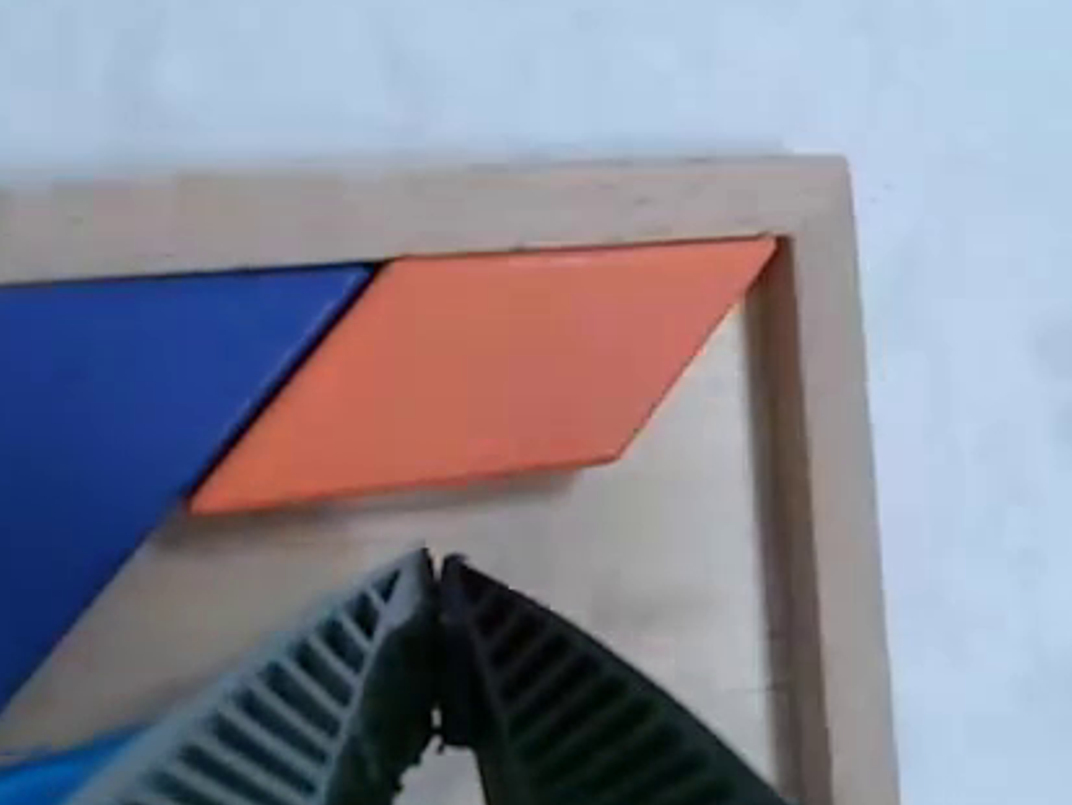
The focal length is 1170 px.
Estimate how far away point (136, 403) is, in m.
0.122
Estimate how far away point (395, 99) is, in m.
0.143
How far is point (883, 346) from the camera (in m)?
0.165
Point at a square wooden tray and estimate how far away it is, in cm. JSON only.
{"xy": [304, 201], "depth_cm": 12.9}
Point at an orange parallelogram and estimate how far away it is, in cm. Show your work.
Position in the image: (486, 370)
Edges: (468, 254), (497, 478)
Size in pixels = √((497 - 468)² + (478 - 254)²) = 226 px
Actual size ≈ 2.6 cm
Depth = focal length · actual size / size in pixels = 1170 · 2.6 / 226 = 13.5 cm
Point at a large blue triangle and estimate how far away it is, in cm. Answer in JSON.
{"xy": [45, 434], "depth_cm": 12.0}
